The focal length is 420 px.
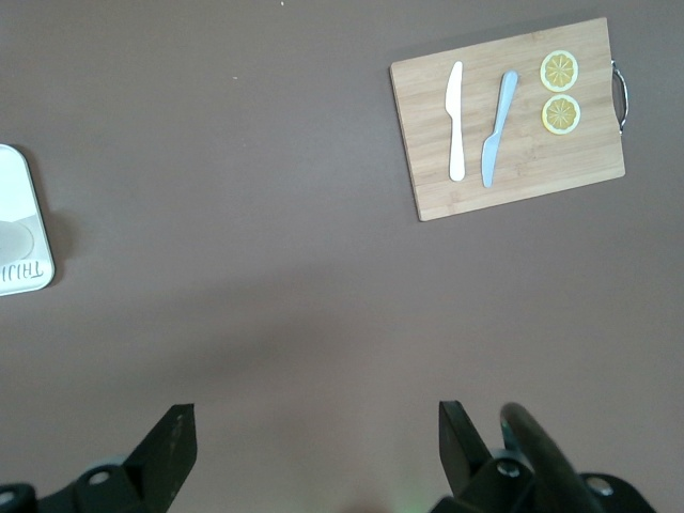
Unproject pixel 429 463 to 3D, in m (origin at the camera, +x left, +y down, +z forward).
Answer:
(-0.145, 0.351, 0.703)

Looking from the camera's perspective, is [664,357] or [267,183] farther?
[664,357]

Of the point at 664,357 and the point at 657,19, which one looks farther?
the point at 664,357

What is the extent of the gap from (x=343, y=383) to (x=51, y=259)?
495 mm

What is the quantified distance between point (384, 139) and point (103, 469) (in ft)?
1.951

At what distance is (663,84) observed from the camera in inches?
25.40

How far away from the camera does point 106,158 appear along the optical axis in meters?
0.621

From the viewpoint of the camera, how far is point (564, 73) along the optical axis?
2.070ft

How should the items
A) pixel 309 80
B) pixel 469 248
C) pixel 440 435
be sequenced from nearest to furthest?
1. pixel 440 435
2. pixel 309 80
3. pixel 469 248

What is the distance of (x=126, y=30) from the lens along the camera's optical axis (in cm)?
60.2

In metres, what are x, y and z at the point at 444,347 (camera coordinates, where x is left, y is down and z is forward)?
(-0.164, 0.148, 0.680)

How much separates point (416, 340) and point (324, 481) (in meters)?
0.289

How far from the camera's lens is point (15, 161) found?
608 mm

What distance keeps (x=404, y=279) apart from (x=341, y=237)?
0.397 feet

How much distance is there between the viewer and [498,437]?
698 mm

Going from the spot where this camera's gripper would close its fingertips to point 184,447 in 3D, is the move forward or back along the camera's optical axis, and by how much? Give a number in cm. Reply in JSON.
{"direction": "back", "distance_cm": 2.4}

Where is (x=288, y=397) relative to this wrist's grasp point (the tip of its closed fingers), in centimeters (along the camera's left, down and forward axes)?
(8.2, 16.8, 51.4)

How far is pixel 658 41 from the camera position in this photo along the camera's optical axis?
2.090 ft

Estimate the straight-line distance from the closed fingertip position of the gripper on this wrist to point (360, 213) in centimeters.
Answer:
50.3

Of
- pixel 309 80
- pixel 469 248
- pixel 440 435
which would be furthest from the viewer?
pixel 469 248

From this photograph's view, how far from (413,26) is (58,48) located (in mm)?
525

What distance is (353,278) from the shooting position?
660 mm

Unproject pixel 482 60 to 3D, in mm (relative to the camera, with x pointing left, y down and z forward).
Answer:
(-209, -300, 622)

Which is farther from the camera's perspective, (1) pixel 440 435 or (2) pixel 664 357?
(2) pixel 664 357

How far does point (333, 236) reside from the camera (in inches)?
25.61

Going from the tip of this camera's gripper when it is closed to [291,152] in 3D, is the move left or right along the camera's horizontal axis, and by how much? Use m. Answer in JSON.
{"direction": "left", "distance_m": 0.070}

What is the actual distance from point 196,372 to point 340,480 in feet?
0.999
